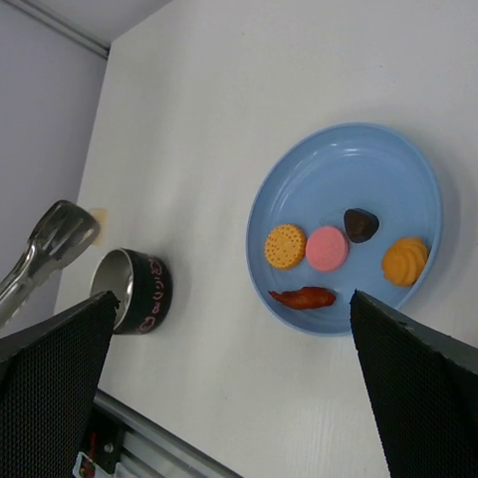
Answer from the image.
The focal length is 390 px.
[request] Under 20 inches from my fingertips to the pink disc @ (327,244)?
[reply] yep
[request] How far is the round orange biscuit @ (285,244) from where the picture was taken?
[reply] 15.8 inches
[request] If the gripper were to line up with the round orange biscuit @ (285,244), would it shift left or right?
[reply] right
